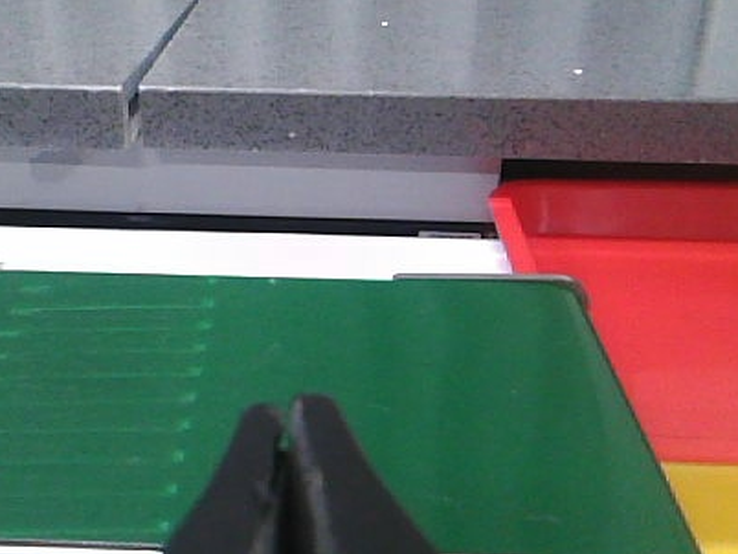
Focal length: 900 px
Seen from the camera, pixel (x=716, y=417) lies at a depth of 42.5 cm.
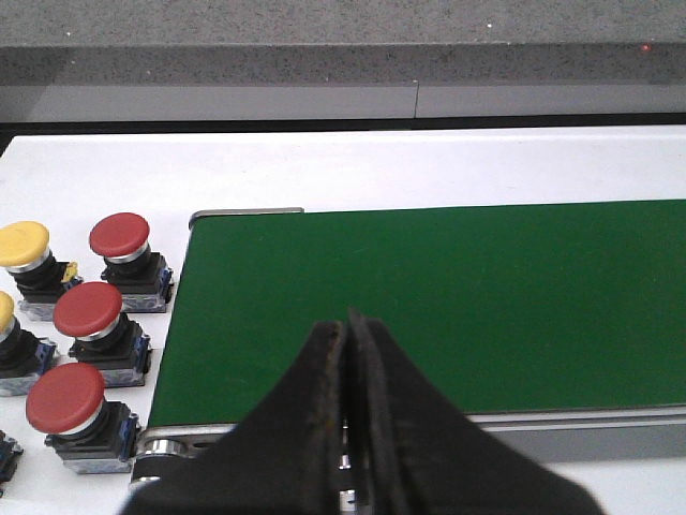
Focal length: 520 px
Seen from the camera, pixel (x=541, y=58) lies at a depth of 48.6 cm.
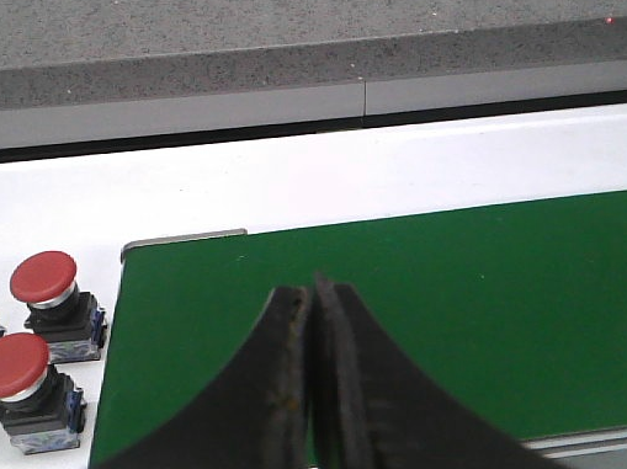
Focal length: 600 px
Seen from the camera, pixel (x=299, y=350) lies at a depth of 9.5 cm.
